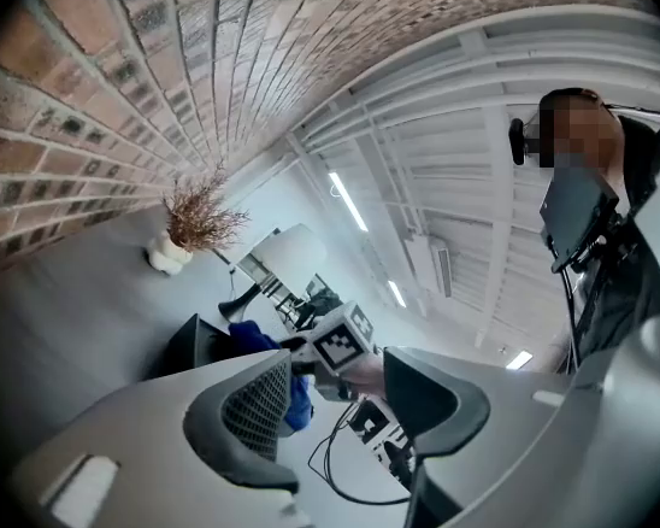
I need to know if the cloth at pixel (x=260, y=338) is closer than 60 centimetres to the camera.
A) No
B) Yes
B

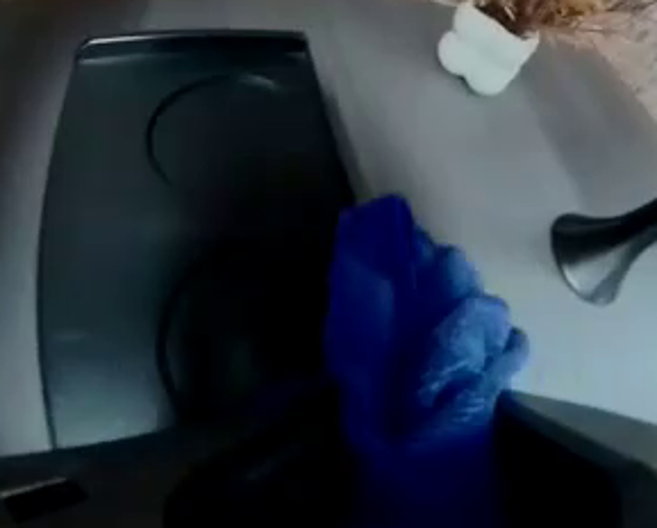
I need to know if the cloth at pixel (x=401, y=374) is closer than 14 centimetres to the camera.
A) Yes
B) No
A

